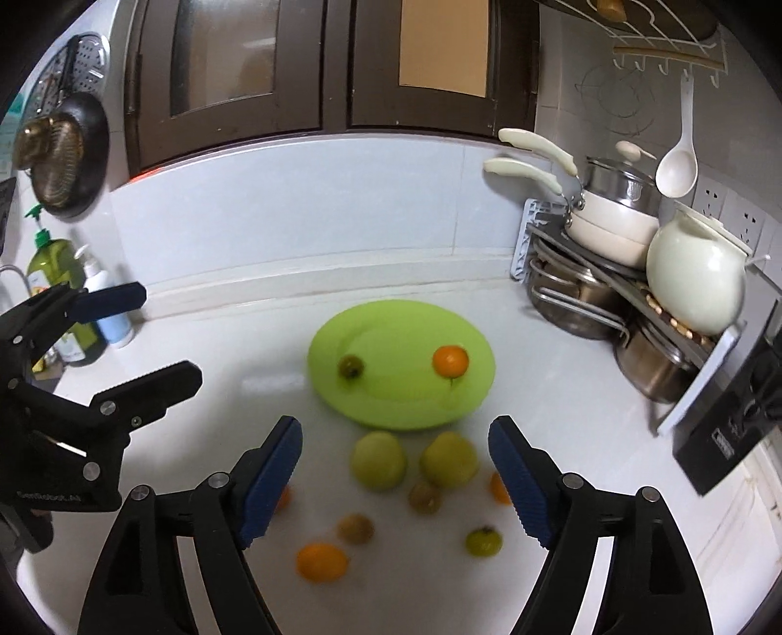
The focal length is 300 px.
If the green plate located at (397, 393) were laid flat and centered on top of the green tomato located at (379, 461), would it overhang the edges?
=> Yes
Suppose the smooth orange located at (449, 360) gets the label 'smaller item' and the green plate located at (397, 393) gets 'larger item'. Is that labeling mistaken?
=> No
